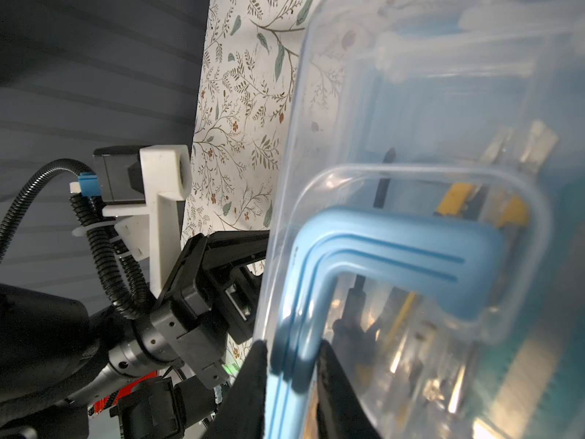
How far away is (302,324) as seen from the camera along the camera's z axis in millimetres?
81

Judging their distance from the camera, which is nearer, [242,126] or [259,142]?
[259,142]

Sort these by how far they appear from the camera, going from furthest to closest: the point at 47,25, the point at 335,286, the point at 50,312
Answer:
the point at 47,25 → the point at 50,312 → the point at 335,286

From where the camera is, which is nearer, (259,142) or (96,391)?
(96,391)

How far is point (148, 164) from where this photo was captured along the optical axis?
0.465ft

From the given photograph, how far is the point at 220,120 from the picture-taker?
402 mm

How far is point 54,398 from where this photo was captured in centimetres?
14.3

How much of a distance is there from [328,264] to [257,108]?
294mm

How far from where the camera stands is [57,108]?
15.32 inches

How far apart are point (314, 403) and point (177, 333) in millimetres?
86

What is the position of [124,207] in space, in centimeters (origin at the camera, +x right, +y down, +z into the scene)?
(-10.0, -0.7, 14.7)

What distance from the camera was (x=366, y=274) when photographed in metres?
0.077

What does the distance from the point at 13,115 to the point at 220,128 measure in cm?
30.1

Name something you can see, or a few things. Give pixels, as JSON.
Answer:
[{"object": "blue handle", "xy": [391, 247]}, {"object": "lid yellow-and-black tools", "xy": [458, 197]}]

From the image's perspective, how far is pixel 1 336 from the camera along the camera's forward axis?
119 millimetres

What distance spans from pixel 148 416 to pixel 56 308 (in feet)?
0.939

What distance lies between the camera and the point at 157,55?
0.442m

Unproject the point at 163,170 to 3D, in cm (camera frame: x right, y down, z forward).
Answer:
(-7.7, -2.8, 14.7)
